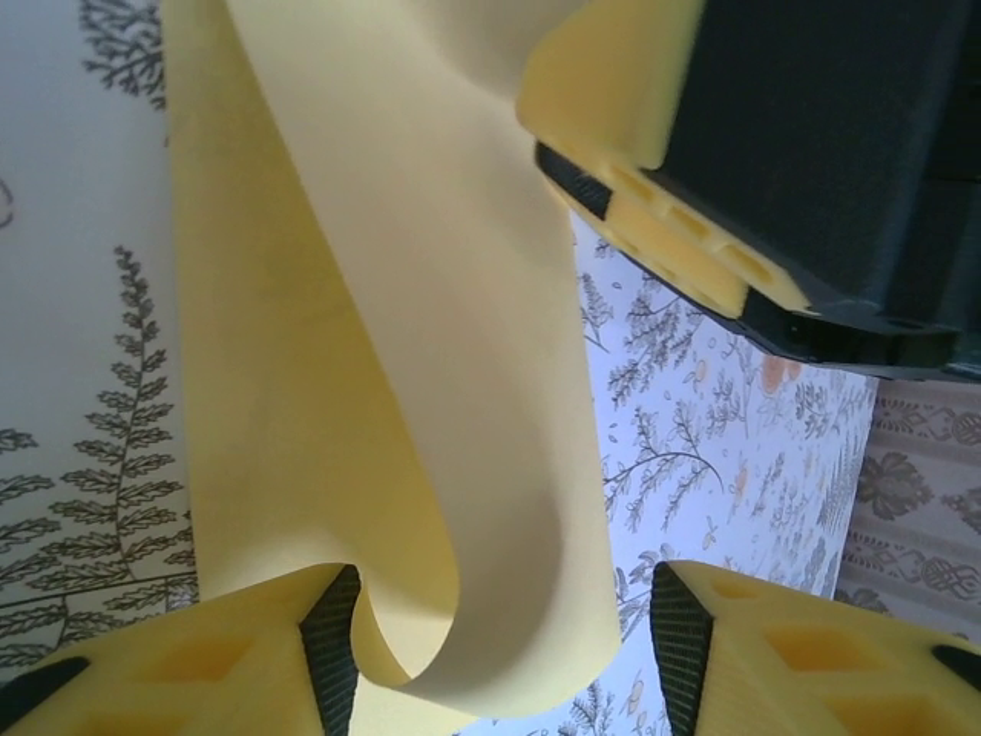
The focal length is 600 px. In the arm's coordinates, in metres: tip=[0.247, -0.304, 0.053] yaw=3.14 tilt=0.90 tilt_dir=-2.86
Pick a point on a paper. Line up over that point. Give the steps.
Paper: pixel (397, 385)
Where the gripper would land: (355, 516)
Offset right in the picture ≈ 0.011 m
Offset up in the picture ≈ 0.025 m
Picture right, in the arm's axes = (cos(yaw), sin(yaw)) = (cos(3.14), sin(3.14)) = (-1.000, 0.002)
Picture up, in the arm's axes = (-sin(yaw), cos(yaw)) = (-0.002, -1.000)
Move = offset right * picture right + offset up * picture up = 0.011 * (-1.000, 0.002) + 0.025 * (-0.002, -1.000) = (-0.011, -0.025) m
Goal = tip + move = (0.247, -0.304) + (-0.011, -0.025) = (0.236, -0.329) m
Distance to move = sqrt((-0.011)^2 + (-0.025)^2) = 0.027 m
Lined up before the move (within 0.02 m)? 0.027 >= 0.02, so no
